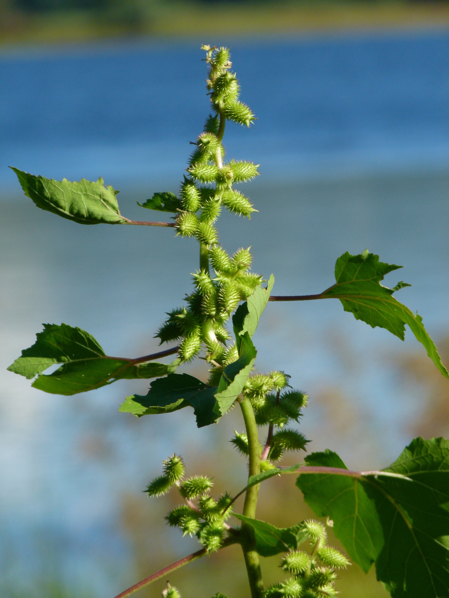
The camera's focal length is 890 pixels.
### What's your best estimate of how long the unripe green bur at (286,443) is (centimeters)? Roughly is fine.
Maybe 2 centimeters.

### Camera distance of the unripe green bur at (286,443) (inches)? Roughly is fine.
The unripe green bur at (286,443) sits about 18 inches away.

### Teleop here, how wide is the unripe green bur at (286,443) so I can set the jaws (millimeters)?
11 millimeters, roughly.

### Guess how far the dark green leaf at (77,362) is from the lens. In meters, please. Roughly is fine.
That's 0.47 meters.

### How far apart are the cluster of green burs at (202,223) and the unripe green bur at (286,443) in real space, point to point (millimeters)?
The distance is about 118 millimeters.

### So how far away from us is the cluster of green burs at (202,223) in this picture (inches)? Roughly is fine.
It's roughly 17 inches from the lens.

